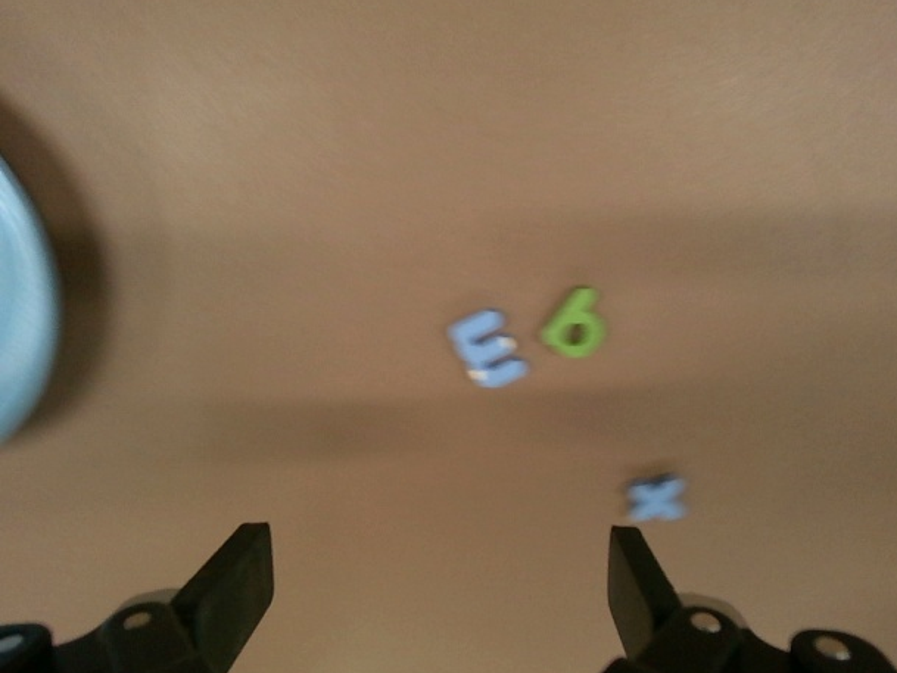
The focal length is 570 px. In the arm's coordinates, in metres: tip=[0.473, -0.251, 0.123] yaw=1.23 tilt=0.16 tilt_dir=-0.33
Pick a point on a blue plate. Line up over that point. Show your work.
Blue plate: pixel (18, 321)
Where the gripper would land: (455, 400)
Offset right in the picture ≈ -0.208 m
Offset up in the picture ≈ 0.047 m
Picture right, in the arm's axes = (cos(yaw), sin(yaw)) = (cos(1.23), sin(1.23)) = (0.334, 0.942)
Picture up, in the arm's axes = (-sin(yaw), cos(yaw)) = (-0.942, 0.334)
Move = offset right × picture right + offset up × picture up = -0.208 × (0.334, 0.942) + 0.047 × (-0.942, 0.334) = (-0.114, -0.180) m
Target = tip + move = (0.473, -0.251) + (-0.114, -0.180) = (0.359, -0.431) m
Length of the move = √((-0.114)² + (-0.180)²) = 0.213 m
Lined up already (within 0.02 m)? 0.213 ≥ 0.02, so no
